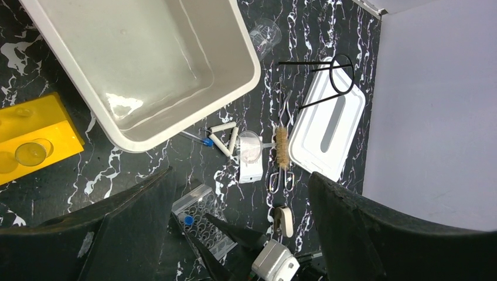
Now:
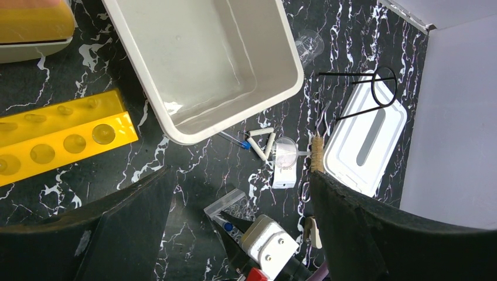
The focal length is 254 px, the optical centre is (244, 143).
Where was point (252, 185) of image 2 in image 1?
[218, 182]
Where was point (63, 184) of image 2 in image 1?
[1, 205]
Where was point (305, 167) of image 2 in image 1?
[271, 159]
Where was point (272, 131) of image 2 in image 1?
[234, 125]
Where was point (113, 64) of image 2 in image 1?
[48, 64]
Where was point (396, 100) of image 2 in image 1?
[355, 86]
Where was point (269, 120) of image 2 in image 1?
[231, 115]
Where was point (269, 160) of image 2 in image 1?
[234, 155]
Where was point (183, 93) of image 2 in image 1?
[135, 93]
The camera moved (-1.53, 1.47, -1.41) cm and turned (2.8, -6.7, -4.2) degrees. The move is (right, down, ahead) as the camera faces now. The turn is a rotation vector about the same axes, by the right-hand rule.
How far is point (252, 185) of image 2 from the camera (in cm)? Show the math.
Match in image 1: (218, 182)
Lens distortion: small
Without the rotation = (218, 182) rotated by (-2.8, 6.7, 4.2) degrees = (244, 194)
Shift in y = 194 − 185 = 9 px, too small to triangulate
Depth ≈ 50.9 cm
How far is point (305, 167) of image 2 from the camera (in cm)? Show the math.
Match in image 1: (271, 159)
Lens distortion: small
Without the rotation = (271, 159) rotated by (-2.8, 6.7, 4.2) degrees = (300, 175)
Shift in y = 175 − 167 = 8 px, too small to triangulate
Depth ≈ 57.1 cm
